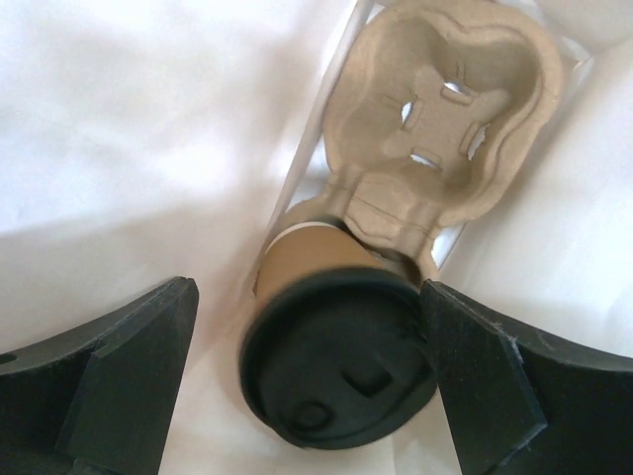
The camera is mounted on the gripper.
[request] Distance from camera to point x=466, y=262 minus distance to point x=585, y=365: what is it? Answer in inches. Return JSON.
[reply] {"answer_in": 7.7}
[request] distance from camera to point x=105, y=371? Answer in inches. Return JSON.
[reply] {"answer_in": 3.3}
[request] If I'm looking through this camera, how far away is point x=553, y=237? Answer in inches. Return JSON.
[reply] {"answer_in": 9.4}
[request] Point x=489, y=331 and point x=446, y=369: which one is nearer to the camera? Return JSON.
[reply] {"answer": "point x=489, y=331"}
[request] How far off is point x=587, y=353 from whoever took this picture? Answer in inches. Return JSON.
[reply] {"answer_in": 3.1}
